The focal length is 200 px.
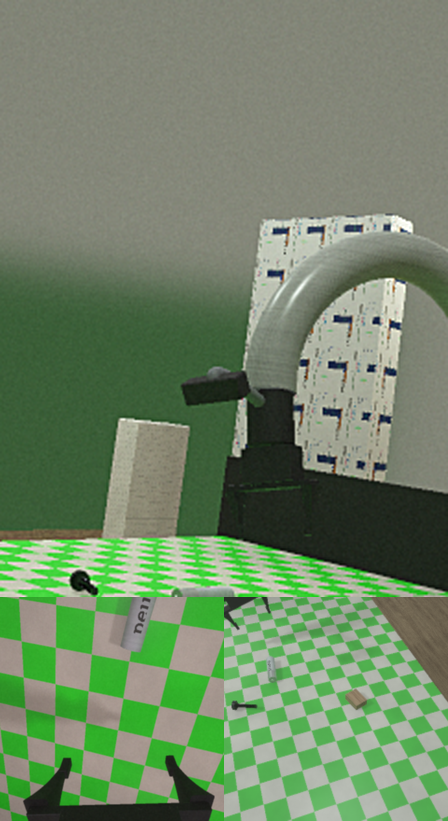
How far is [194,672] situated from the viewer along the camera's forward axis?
0.179 meters

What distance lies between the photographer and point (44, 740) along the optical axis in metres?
0.248

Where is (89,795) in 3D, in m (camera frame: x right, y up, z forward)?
(-0.031, -0.115, 0.264)

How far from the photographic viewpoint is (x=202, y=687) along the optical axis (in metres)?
0.182

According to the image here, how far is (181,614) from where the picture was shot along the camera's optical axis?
167 mm

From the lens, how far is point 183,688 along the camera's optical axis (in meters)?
0.187

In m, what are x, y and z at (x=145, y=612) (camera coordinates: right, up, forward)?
(0.026, 0.073, 0.158)

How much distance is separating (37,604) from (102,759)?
0.171 m

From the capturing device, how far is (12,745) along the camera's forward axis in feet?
0.864

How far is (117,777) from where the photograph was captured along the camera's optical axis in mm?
242

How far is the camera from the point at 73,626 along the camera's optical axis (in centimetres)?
19.2

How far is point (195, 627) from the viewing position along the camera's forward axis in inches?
6.59

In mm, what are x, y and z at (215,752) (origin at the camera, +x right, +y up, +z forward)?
(106, -44, 201)
